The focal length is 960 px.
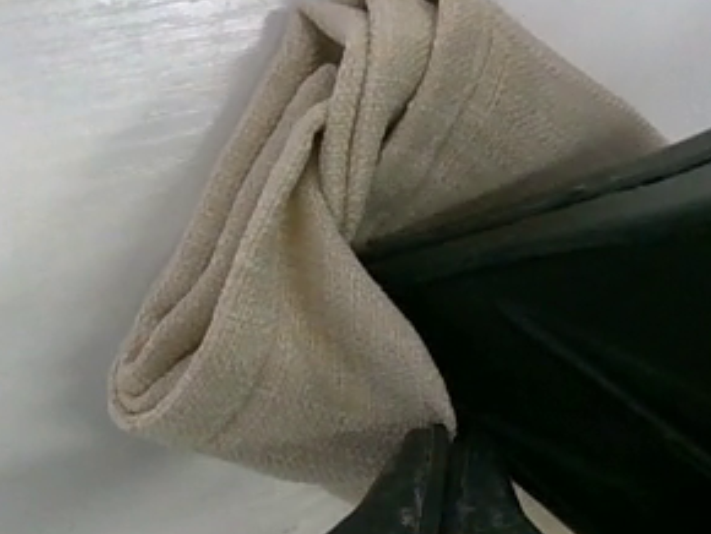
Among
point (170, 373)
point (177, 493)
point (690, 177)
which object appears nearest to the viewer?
point (690, 177)

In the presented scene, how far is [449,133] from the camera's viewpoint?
15.4cm

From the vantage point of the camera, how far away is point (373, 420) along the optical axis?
0.475 ft

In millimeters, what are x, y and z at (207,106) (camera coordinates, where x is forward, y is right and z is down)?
(163, -23, -26)

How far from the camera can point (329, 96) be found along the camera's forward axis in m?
0.154

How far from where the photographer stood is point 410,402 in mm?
143

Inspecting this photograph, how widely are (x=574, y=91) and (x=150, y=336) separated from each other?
7.9 centimetres

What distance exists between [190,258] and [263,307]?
2.0cm

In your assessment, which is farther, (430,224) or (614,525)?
(430,224)

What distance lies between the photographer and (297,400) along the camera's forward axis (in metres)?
0.143

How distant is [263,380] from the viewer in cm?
14.1

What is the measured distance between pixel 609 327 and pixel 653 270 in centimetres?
1.1

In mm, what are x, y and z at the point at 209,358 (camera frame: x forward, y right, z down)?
(139, -20, 13)

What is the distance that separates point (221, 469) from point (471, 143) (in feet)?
0.238

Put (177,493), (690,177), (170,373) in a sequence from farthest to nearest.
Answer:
(177,493) → (170,373) → (690,177)

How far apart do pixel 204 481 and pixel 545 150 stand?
0.272 feet

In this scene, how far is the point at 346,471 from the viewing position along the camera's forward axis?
0.150 metres

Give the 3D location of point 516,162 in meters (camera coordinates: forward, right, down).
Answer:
(0.160, 0.027, -0.017)

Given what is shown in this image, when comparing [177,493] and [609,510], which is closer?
[609,510]

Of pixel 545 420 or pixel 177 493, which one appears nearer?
pixel 545 420

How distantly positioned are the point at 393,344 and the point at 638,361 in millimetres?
36

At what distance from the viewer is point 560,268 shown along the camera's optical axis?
0.128m

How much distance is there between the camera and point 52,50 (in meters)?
0.152
